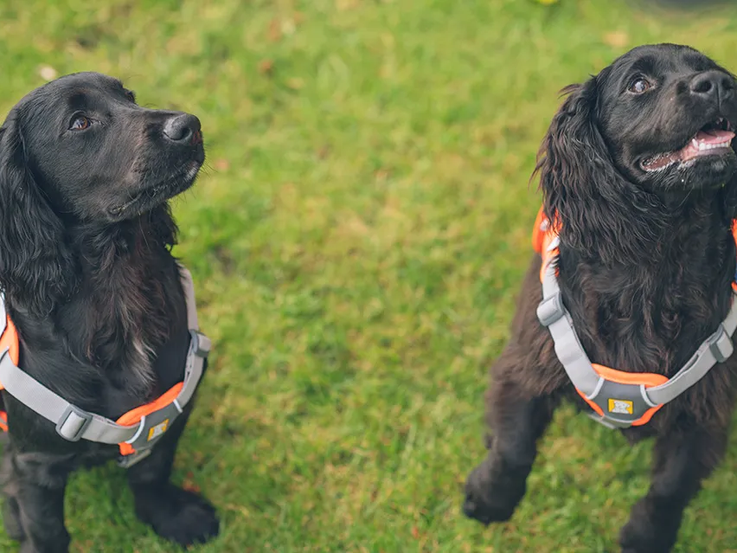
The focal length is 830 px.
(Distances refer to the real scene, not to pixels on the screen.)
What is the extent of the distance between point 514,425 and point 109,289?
1.54 m

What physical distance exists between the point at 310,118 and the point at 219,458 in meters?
2.18

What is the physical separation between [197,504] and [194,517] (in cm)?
7

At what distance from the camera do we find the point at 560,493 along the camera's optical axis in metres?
3.55

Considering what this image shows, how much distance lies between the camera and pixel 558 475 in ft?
11.7

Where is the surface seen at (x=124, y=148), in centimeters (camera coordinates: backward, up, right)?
(-270, 42, -80)

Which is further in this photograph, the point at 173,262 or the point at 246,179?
the point at 246,179

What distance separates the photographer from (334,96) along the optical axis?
508cm

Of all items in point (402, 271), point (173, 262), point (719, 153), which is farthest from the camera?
point (402, 271)

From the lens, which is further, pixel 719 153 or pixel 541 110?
pixel 541 110

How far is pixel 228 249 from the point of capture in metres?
4.40

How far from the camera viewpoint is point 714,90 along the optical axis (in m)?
2.47

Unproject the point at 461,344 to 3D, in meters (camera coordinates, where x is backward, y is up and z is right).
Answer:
(-4.06, -0.34, 0.46)

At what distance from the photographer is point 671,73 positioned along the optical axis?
269 centimetres

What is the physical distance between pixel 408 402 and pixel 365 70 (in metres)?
2.31

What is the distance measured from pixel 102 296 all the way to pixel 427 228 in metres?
2.14

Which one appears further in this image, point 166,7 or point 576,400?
point 166,7

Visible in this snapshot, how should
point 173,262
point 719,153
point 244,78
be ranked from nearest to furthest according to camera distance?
point 719,153 → point 173,262 → point 244,78

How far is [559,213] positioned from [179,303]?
137 centimetres

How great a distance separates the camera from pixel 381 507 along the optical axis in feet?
11.5

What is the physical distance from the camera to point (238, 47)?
17.3ft

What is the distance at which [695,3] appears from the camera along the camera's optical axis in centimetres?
150

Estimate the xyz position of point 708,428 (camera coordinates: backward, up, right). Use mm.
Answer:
(-2983, -551, 1233)
